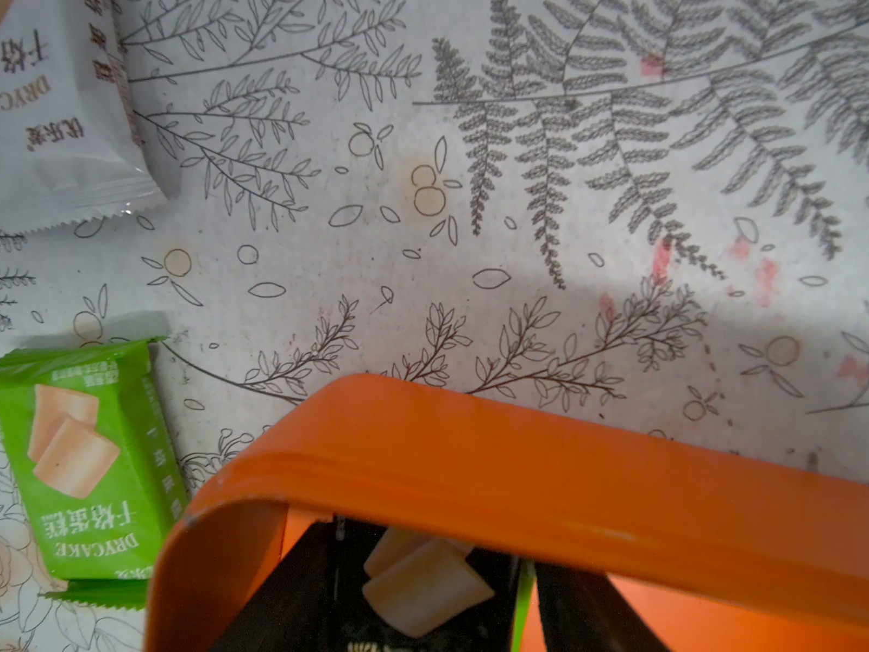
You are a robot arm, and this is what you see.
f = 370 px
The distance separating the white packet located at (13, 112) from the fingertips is 14.9 centimeters.
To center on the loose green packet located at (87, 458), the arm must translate left.
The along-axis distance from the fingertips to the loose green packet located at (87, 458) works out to 1.6 centimeters.
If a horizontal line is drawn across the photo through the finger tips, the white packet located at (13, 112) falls above it.
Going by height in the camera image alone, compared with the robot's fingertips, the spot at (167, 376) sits higher.
